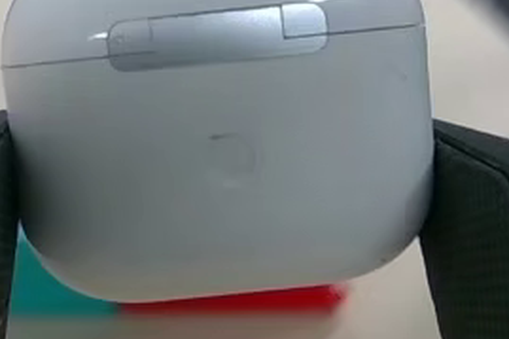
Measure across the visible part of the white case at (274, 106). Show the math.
Real size ≈ 5.1 cm
Edges: (13, 133), (429, 91)
Apparent size = √((429 − 13)² + (133 − 91)²) = 418 px
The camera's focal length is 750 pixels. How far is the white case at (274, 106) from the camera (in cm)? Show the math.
Depth = focal length × real size / apparent size = 750 × 5.1 / 418 = 9.2 cm
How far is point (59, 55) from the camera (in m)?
0.090
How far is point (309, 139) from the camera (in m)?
0.091
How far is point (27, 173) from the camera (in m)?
0.094
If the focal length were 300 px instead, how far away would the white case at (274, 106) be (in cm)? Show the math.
Depth = focal length × real size / apparent size = 300 × 5.1 / 418 = 3.7 cm
